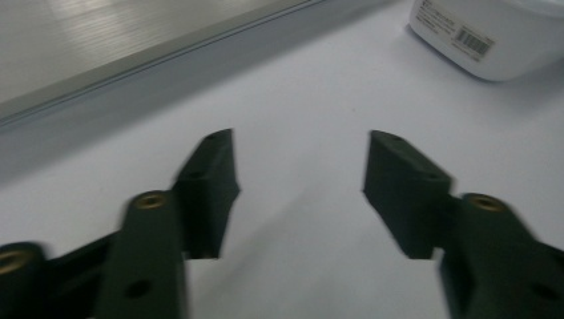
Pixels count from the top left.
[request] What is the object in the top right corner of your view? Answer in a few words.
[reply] a white plastic container
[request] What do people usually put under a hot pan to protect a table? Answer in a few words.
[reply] a trivet or heat mat
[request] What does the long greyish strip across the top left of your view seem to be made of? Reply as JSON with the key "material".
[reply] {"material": "metal"}
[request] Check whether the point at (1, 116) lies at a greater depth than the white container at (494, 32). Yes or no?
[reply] No
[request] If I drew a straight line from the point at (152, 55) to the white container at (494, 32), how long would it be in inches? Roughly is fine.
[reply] 9
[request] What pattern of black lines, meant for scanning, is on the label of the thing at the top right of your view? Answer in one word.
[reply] barcode
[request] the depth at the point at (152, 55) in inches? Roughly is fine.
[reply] 8
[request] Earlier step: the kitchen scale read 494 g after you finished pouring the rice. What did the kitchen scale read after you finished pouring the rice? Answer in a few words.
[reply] 494 g
